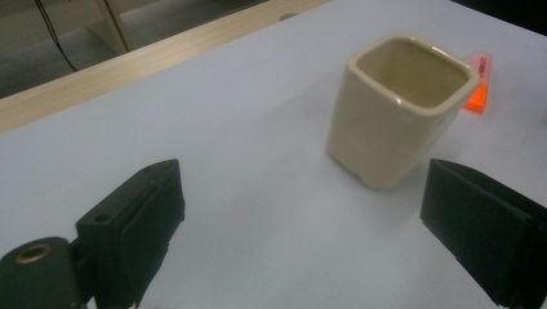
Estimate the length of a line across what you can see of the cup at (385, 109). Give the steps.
True span ~ 12.5 cm
Opposite edges: (343, 167), (433, 46)
Span in the image = sqrt((433 - 343)**2 + (167 - 46)**2) = 151 px
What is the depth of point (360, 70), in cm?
20.3
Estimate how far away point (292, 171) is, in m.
0.275
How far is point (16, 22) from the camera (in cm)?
102.8
